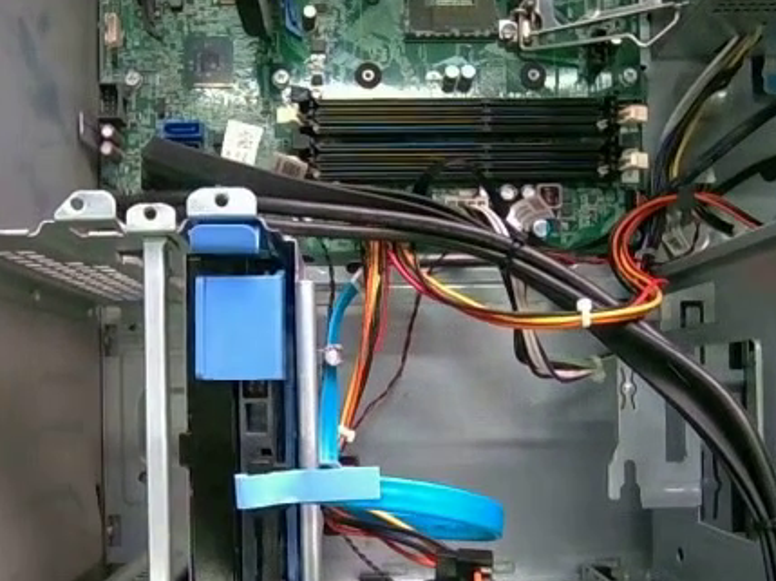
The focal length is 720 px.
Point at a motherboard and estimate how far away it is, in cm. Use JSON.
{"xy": [351, 64], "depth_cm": 32.2}
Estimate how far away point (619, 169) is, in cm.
31.3
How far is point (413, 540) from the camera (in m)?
0.218
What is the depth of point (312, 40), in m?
0.321
